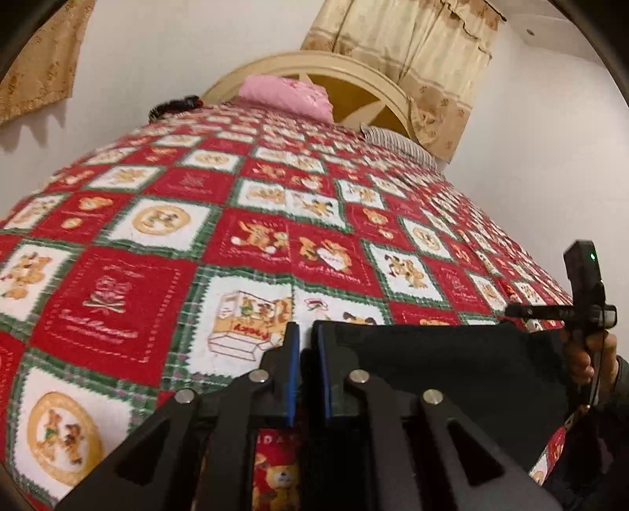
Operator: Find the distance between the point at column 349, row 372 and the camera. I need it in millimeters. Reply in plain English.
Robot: From the lens, the point at column 349, row 372 is about 79 millimeters away.
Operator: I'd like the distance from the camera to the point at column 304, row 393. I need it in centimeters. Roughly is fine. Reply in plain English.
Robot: The depth of the point at column 304, row 393 is 11 centimeters.
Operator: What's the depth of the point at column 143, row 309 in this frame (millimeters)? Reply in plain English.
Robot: Along the camera's viewing axis, the point at column 143, row 309 is 117 millimeters out.
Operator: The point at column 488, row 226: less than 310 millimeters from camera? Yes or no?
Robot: No
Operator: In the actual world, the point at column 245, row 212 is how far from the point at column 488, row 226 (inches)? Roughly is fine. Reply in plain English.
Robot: The direct distance between the point at column 245, row 212 and the point at column 488, row 226 works out to 37 inches.
